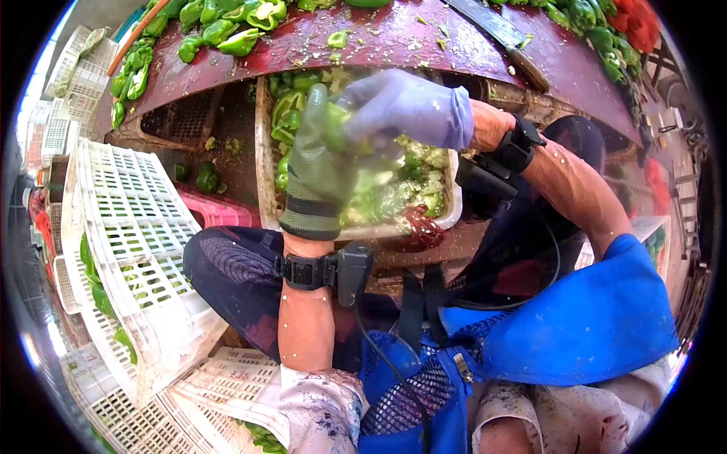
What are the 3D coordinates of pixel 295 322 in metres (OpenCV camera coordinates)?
(-0.072, 0.118, 0.225)

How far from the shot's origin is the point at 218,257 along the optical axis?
0.244 m

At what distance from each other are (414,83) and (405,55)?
18.7 centimetres

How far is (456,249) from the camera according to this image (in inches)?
25.29

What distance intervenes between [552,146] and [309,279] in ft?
0.902

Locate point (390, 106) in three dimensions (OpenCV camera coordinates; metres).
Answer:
(0.024, -0.087, 0.176)

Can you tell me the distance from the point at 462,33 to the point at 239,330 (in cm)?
57.9

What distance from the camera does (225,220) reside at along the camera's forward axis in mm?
491

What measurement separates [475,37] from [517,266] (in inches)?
15.14

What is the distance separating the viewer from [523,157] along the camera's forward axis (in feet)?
0.567

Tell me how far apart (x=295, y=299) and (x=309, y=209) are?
97mm

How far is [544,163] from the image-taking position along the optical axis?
16.6 centimetres

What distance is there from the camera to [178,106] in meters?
0.713

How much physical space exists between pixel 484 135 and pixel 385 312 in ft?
0.907

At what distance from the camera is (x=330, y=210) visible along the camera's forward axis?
0.229m

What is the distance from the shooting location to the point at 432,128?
0.180m

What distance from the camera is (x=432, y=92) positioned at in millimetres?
167

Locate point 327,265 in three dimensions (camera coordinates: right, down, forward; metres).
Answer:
(-0.035, 0.054, 0.235)
